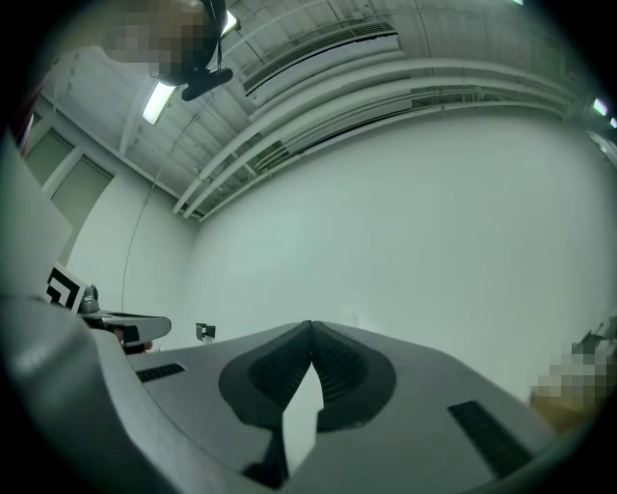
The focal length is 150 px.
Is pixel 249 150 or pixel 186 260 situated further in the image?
pixel 186 260

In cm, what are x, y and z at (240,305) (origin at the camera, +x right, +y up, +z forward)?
(-51.4, -44.5, 99.4)

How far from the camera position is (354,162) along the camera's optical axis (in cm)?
99.5

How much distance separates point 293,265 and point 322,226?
0.995ft

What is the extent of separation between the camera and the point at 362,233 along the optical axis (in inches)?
28.87

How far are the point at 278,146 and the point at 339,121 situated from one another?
686 mm

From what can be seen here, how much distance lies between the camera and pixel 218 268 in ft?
4.469

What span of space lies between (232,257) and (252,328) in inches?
27.86

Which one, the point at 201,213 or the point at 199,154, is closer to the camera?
the point at 199,154

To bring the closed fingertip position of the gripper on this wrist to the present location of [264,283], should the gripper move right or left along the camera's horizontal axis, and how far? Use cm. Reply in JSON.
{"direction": "left", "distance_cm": 29.4}

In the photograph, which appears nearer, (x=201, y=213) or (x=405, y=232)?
(x=405, y=232)

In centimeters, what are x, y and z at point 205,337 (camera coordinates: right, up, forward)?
(-97.3, -86.0, 107.2)

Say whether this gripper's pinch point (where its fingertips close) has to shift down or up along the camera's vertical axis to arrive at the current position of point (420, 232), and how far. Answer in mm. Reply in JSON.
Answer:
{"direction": "up", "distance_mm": 121}

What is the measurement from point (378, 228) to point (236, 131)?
1970 millimetres

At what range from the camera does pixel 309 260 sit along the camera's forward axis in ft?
2.743

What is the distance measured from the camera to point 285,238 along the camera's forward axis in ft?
3.326

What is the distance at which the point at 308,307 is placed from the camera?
72.9 cm

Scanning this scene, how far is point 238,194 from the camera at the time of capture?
5.699 ft

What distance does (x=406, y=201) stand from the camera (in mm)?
671

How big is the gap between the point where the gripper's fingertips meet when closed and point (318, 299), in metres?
0.653

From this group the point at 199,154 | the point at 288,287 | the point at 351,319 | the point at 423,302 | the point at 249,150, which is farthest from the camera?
the point at 199,154

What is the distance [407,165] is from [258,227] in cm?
123.2

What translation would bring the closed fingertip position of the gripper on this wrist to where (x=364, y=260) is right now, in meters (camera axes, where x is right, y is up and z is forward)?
(0.279, -0.017, 0.567)

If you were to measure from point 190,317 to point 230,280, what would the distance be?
95.0 cm

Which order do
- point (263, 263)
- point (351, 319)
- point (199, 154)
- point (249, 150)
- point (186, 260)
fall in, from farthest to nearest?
1. point (186, 260)
2. point (199, 154)
3. point (249, 150)
4. point (263, 263)
5. point (351, 319)

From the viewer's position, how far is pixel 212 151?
158.4cm

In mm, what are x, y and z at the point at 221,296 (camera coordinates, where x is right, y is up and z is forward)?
(-788, -454, 1157)
